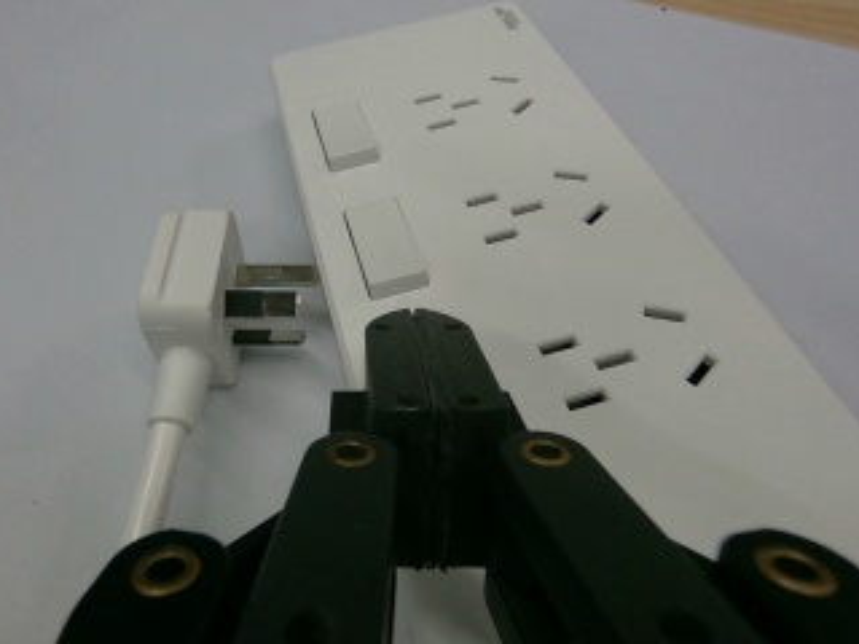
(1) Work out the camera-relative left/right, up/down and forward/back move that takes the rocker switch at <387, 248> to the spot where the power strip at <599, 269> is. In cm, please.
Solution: 4.6 cm right / 0.6 cm down / 0.8 cm back
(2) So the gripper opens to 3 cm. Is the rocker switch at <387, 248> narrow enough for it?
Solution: yes
